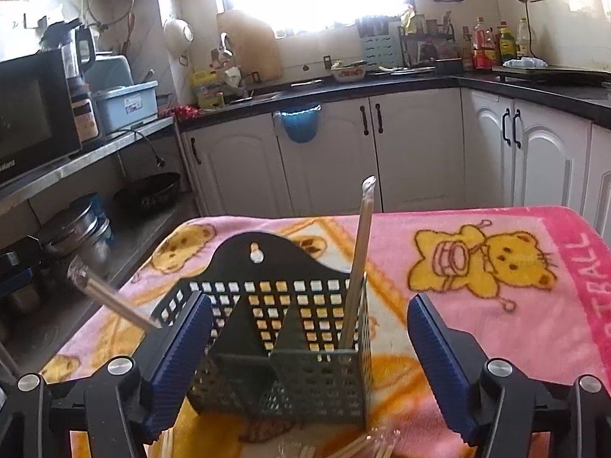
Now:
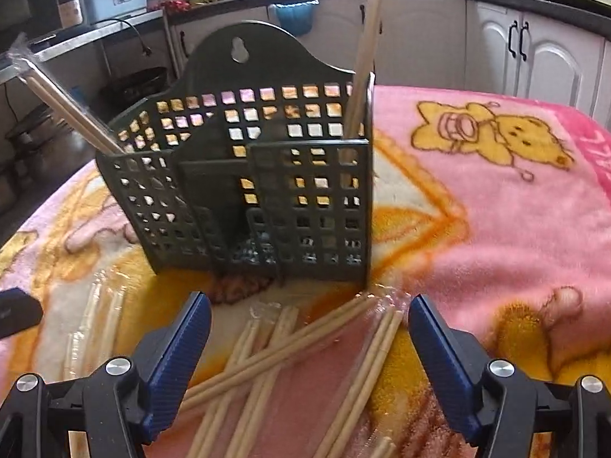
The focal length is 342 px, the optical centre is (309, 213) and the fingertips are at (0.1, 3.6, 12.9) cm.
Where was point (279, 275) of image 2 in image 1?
[299, 420]
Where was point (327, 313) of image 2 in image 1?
[336, 451]
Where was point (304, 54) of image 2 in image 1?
[308, 259]
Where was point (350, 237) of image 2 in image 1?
[351, 400]
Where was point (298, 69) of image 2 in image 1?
[305, 269]
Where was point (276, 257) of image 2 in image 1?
[296, 411]
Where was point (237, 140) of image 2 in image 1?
[259, 317]
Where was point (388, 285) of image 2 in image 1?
[383, 426]
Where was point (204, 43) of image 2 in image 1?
[225, 244]
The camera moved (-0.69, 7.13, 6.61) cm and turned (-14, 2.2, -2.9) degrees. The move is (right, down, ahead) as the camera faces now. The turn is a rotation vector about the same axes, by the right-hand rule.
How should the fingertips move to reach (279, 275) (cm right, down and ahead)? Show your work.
Same point in image 1: (299, 420)
Lens distortion: too large to triangulate
Estimated depth ≈ 22.8 cm
Right of the camera = (x − centre x) × depth / focal length = (279 − 309) × 22.8 / 342 = -2.0 cm
Down from the camera = (y − centre y) × depth / focal length = (275 − 213) × 22.8 / 342 = 4.1 cm
Offset = (right, down, depth) − fingertips = (-2.0, 4.1, 22.8) − (0.1, 3.6, 12.9) = (-2.1, 0.5, 9.9) cm
Between the fingers? no
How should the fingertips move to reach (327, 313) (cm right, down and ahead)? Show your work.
Same point in image 1: (336, 451)
Lens distortion: too large to triangulate
Estimated depth ≈ 20.7 cm
Right of the camera ≈ 1.1 cm
Down from the camera ≈ 6.3 cm
Offset = (right, down, depth) − fingertips = (1.1, 6.3, 20.7) − (0.1, 3.6, 12.9) = (1.0, 2.7, 7.8) cm
Between the fingers? no
